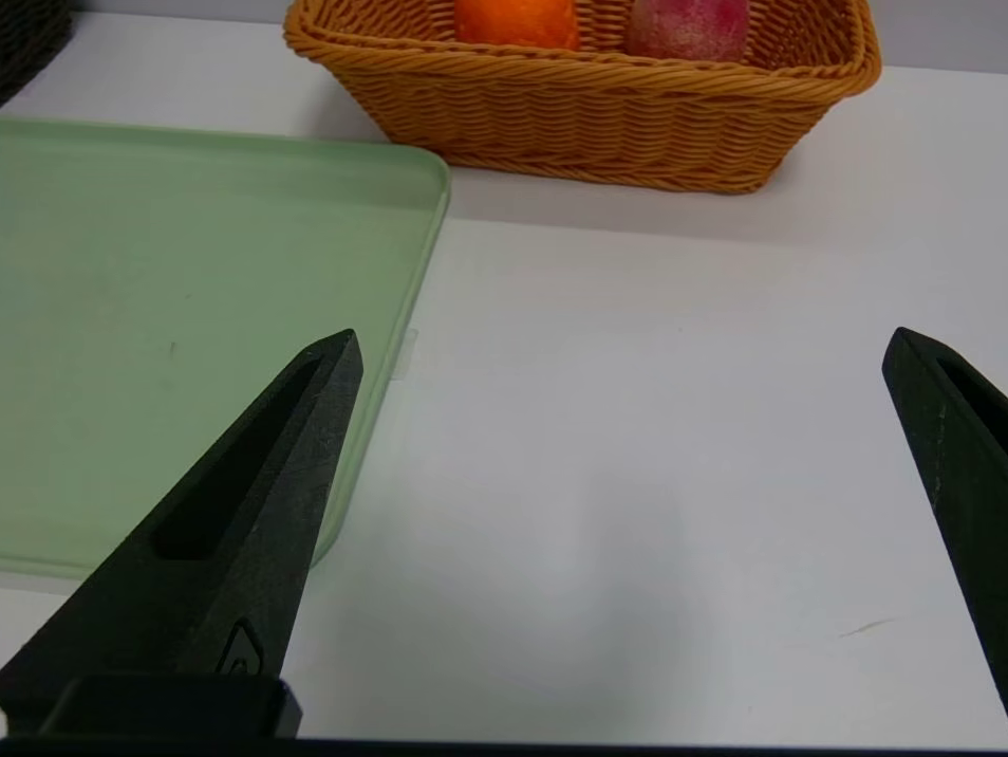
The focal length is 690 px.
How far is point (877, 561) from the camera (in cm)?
26.0
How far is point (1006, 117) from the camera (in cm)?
46.2
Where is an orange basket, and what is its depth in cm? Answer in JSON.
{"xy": [604, 115], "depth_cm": 35.2}
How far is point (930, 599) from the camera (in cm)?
25.1
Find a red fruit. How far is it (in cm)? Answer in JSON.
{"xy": [685, 25], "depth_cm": 39.0}
